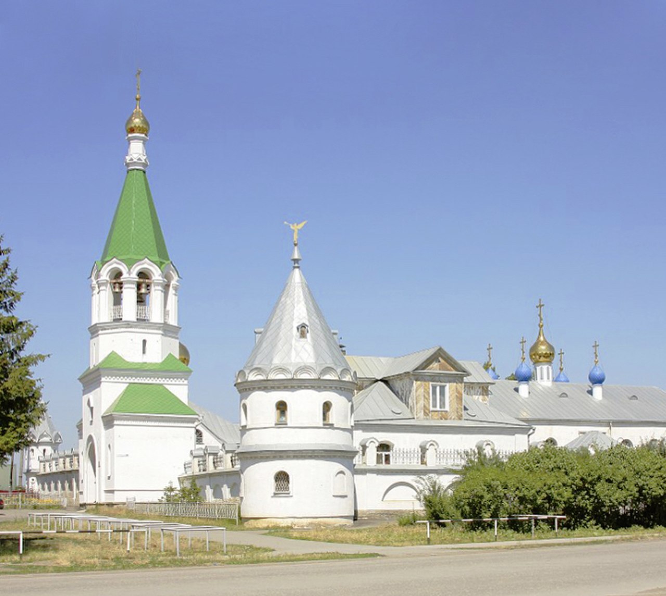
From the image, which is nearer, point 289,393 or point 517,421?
point 289,393

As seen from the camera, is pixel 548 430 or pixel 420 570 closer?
pixel 420 570

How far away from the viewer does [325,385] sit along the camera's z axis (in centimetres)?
3197

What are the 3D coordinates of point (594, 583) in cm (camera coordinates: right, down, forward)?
(394, 429, 1501)

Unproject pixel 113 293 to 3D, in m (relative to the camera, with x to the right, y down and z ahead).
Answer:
(-11.06, -0.21, 50.28)

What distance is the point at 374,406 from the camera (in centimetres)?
4175

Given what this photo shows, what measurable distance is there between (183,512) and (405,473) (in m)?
8.65

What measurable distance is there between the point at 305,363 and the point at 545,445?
7.98 metres

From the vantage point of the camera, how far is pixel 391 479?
127 feet

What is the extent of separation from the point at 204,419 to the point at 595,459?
118 feet

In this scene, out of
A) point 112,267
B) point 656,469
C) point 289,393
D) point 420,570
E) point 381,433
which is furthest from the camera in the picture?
point 112,267

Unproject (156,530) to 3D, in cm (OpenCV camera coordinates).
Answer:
(-515, 676, 2906)

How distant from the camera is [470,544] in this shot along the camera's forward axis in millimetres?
22250

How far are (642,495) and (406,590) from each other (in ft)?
47.1

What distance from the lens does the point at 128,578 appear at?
16.3 meters

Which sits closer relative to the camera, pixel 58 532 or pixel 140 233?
pixel 58 532

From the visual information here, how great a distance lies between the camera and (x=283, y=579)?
51.8 ft

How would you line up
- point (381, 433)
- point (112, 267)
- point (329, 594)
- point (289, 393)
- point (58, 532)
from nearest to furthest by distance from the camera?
point (329, 594), point (58, 532), point (289, 393), point (381, 433), point (112, 267)

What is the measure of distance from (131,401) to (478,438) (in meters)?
16.7

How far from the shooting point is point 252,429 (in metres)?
32.0

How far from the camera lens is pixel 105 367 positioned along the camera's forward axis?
48375mm

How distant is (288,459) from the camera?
103 feet

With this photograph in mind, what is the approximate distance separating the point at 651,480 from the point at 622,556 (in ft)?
25.3
